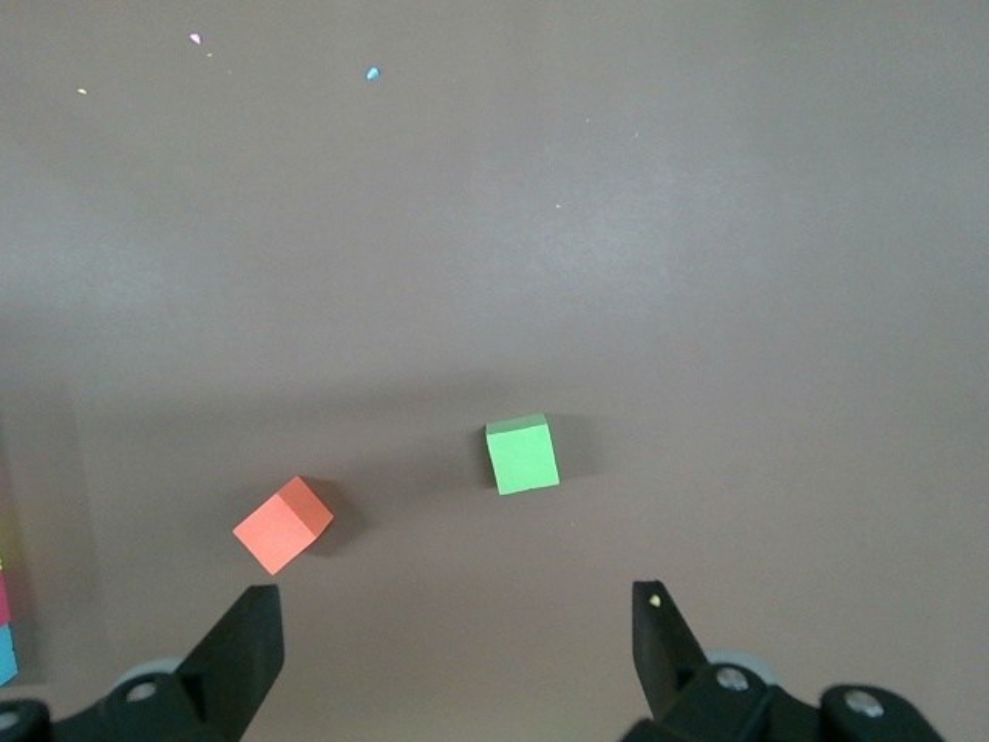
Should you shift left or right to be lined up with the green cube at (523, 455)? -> right
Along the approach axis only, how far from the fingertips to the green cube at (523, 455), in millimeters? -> about 396 mm
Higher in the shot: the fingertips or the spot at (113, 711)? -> the fingertips
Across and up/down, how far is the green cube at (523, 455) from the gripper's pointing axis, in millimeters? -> right: 38 mm, down: 63 mm
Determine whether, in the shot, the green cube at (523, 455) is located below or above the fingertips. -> above
